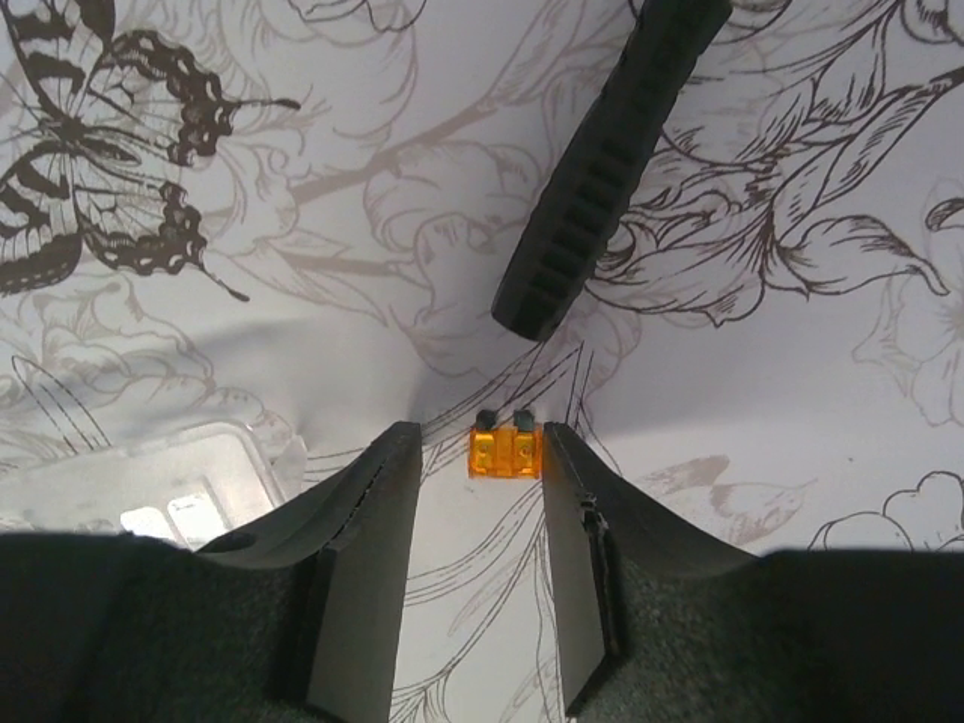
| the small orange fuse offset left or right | right: 0.011m |
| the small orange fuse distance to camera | 0.149m |
